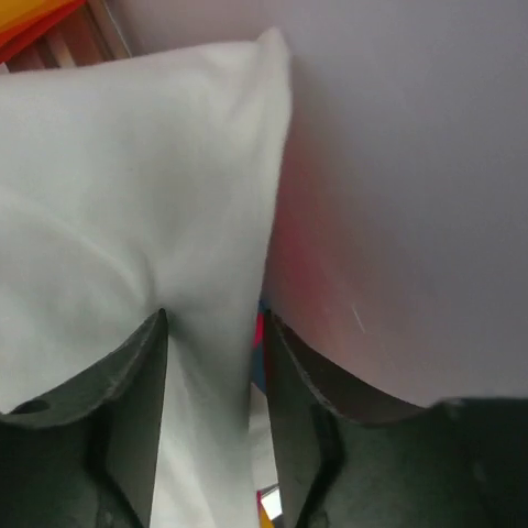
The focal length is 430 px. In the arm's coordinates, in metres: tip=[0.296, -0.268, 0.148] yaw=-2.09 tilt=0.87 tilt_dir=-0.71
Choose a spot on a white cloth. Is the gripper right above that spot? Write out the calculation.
White cloth: at (52, 206)
Going straight down, the gripper lands at: (210, 322)
Error right in the picture ≈ -0.056 m
Error up in the picture ≈ 0.043 m
Picture right, in the arm's axes = (cos(yaw), sin(yaw)) = (cos(-2.09), sin(-2.09)) = (-0.496, -0.868)
Picture up, in the arm's axes = (-sin(yaw), cos(yaw)) = (0.868, -0.496)
Move = error right × picture right + error up × picture up = -0.056 × (-0.496, -0.868) + 0.043 × (0.868, -0.496) = (0.065, 0.027) m
New position = tip + move = (0.296, -0.268) + (0.065, 0.027) = (0.361, -0.241) m
Length of the move = √(0.065² + 0.027²) = 0.070 m
Lined up (within 0.02 m)? 0.070 ≥ 0.02, so no
